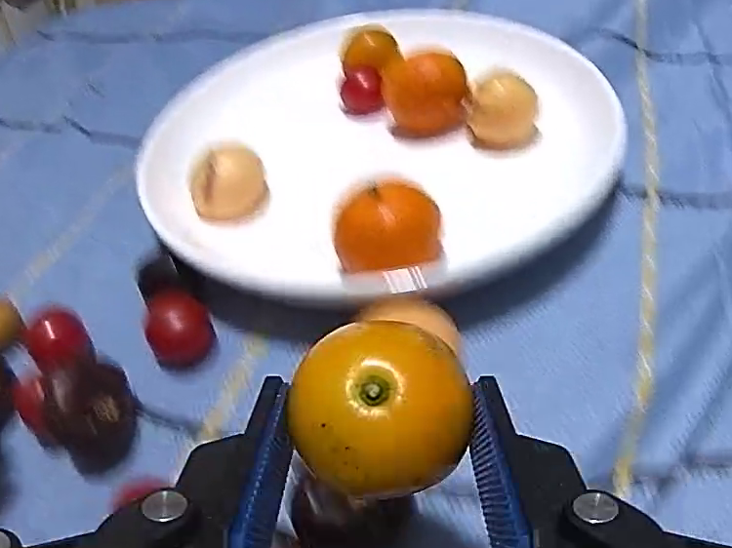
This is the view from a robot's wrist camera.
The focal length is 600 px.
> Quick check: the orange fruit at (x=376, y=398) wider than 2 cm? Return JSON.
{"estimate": true}
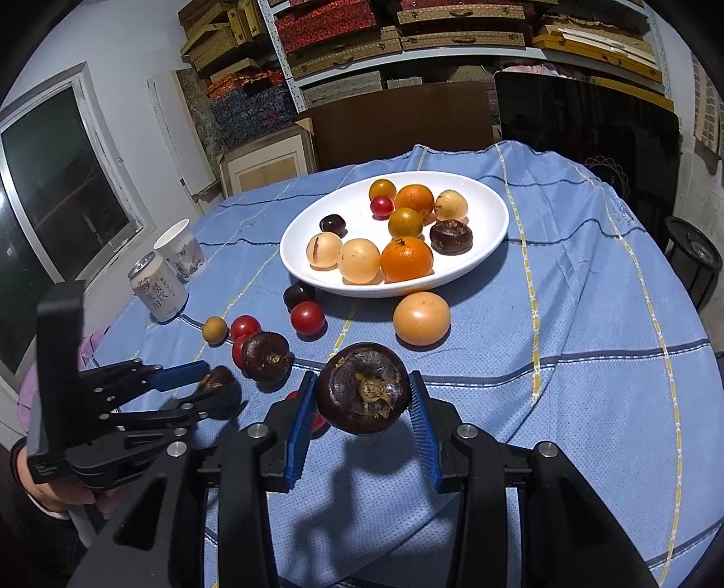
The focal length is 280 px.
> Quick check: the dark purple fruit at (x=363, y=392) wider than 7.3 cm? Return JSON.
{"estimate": false}
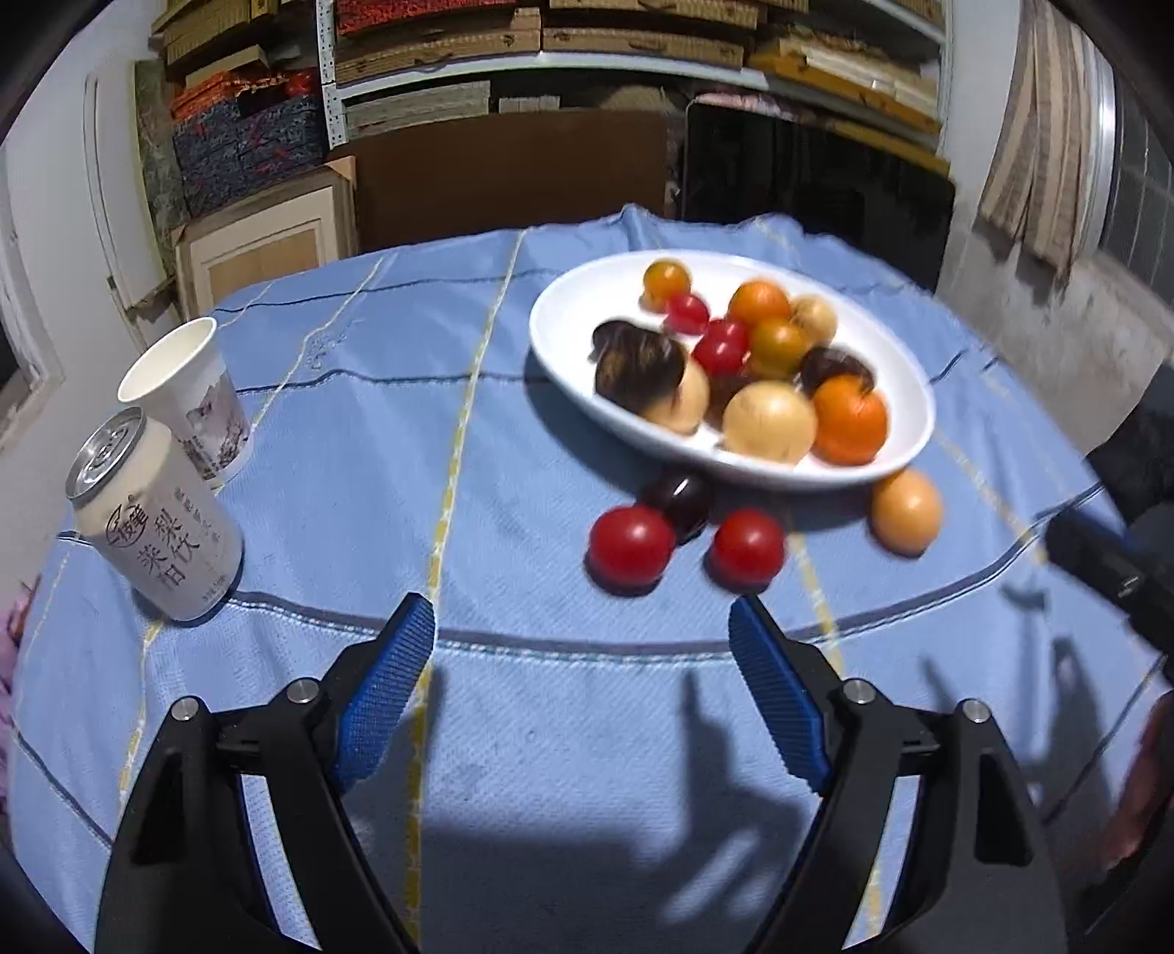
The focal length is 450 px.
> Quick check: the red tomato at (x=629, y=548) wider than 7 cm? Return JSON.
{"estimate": false}
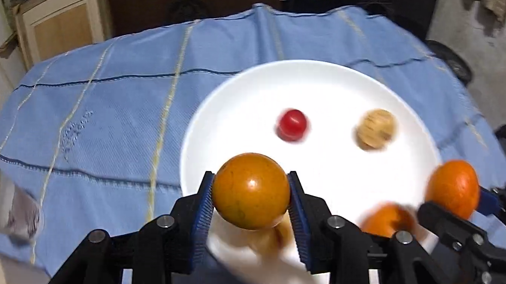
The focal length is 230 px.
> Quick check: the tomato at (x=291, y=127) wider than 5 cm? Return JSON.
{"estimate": false}
